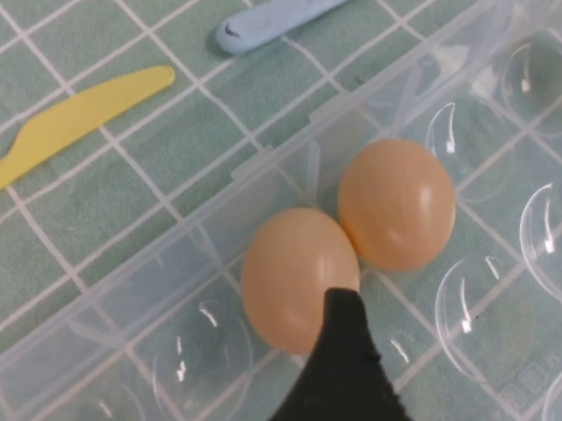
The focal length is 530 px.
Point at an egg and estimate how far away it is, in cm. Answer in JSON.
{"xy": [397, 206], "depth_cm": 19.4}
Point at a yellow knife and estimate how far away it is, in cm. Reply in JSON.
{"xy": [68, 120], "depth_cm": 25.9}
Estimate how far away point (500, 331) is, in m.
0.220
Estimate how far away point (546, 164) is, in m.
0.245
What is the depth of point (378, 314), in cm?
22.4
